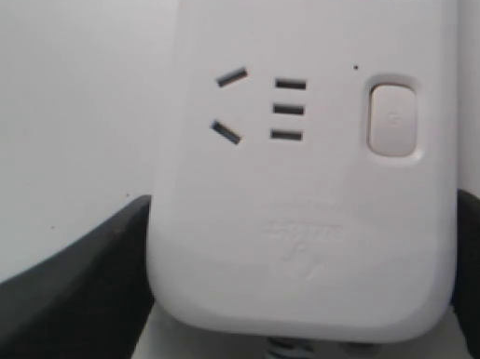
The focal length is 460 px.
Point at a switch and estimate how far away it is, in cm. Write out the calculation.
Position in the image: (392, 119)
Edges: (391, 155), (395, 85)
Apparent size = √((395 - 391)² + (155 - 85)²) = 70 px
Real size ≈ 1.7 cm
Distance = focal length × real size / apparent size = 460 × 1.7 / 70 = 11.2 cm
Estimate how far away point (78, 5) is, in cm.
14.5
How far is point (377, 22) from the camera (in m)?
0.115
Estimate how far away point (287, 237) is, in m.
0.102
